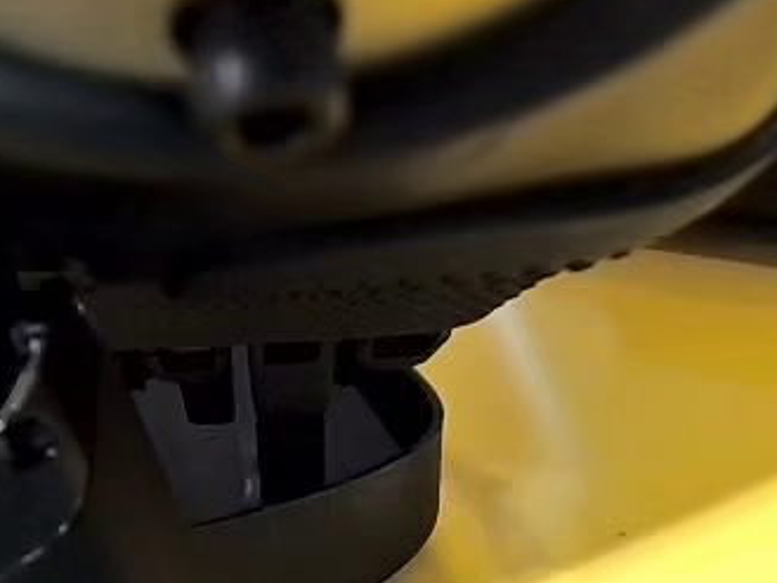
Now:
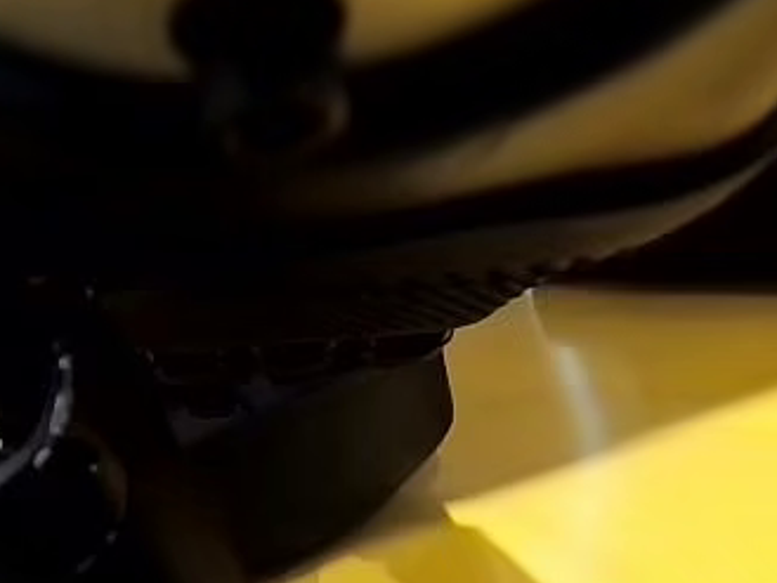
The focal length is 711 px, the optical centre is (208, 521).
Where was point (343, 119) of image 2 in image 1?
on the gripper
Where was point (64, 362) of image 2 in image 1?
on the gripper
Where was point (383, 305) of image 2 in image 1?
on the gripper
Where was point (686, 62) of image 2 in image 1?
on the gripper
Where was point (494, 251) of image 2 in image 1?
on the gripper
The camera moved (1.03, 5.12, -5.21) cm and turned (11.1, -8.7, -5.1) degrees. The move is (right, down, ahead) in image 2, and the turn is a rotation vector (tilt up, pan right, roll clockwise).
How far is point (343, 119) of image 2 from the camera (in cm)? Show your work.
Match in image 1: it moves with the camera, so can't triangulate
Estimated depth ~ 4.5 cm
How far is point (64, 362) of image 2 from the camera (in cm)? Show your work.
Match in image 1: it moves with the camera, so can't triangulate
Estimated depth ~ 5.3 cm
